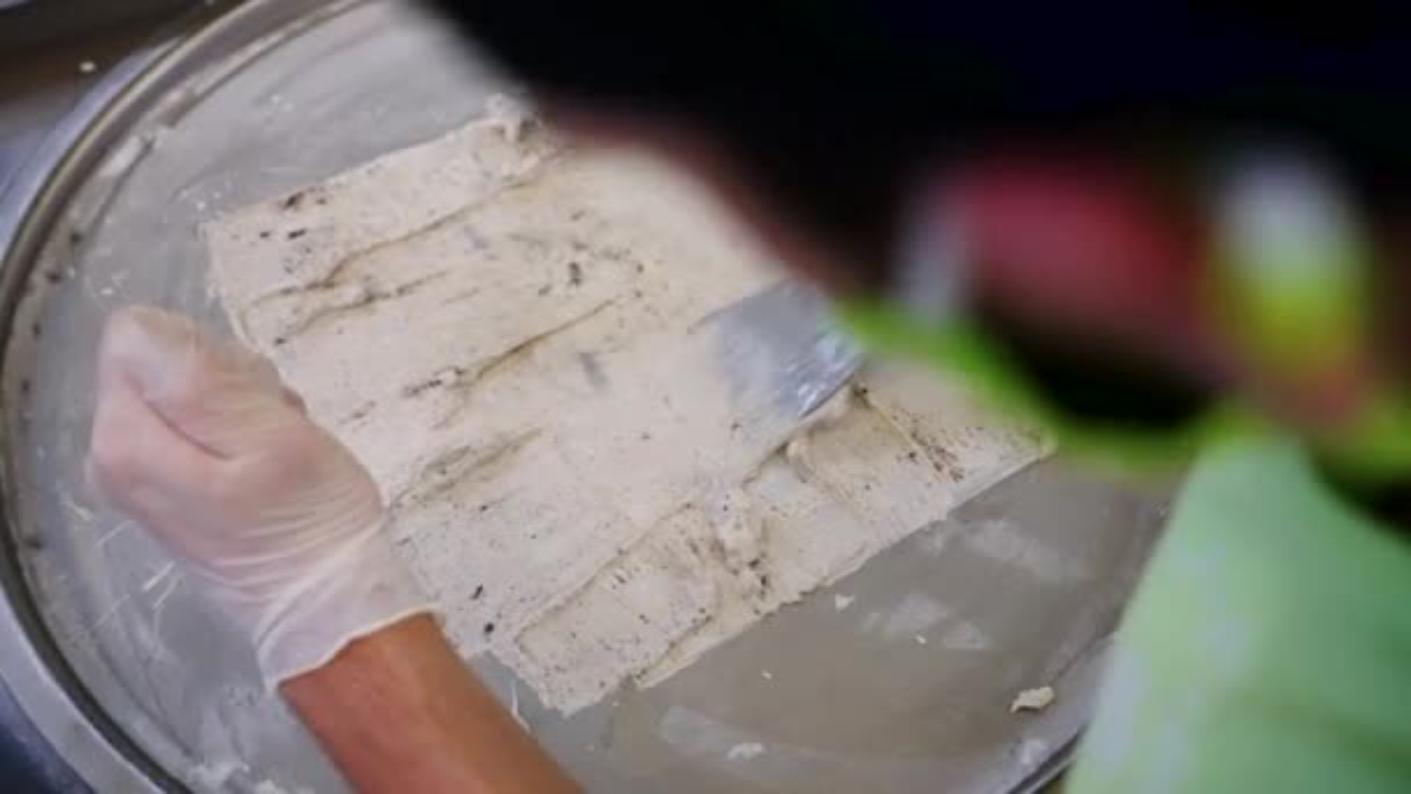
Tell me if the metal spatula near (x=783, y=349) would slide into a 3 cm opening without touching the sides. no
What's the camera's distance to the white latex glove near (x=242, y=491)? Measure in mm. approx. 988 mm
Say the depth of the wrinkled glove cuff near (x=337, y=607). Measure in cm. approx. 98.2 cm
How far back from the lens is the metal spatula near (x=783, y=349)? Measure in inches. approx. 44.4 in
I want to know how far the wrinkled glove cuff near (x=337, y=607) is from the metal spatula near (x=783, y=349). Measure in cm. approx. 24.5 cm
